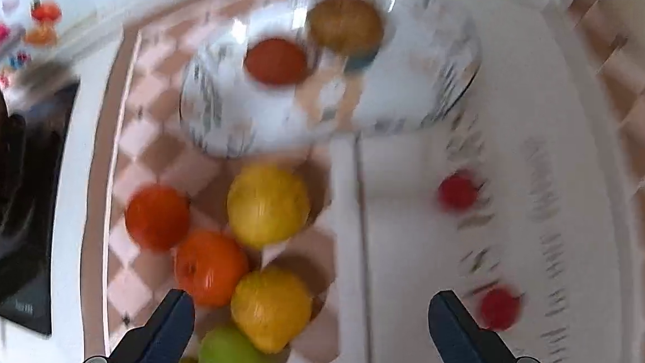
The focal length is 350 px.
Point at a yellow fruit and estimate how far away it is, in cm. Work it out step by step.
Location: (270, 301)
Endpoints: (244, 276), (298, 334)
Span in pixels = √((298 - 244)² + (334 - 276)²) = 79 px
True span ≈ 5.5 cm
Depth = focal length · true span / span in pixels = 350 · 5.5 / 79 = 24.4 cm
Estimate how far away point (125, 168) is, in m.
0.36
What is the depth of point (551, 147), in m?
0.23
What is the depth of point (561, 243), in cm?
21.2
